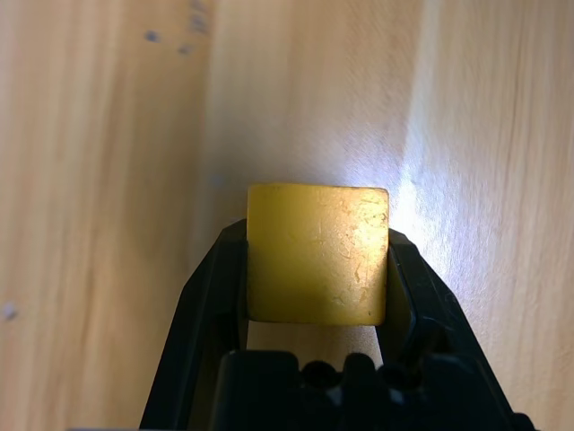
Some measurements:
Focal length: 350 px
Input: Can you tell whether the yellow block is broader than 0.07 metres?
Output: No
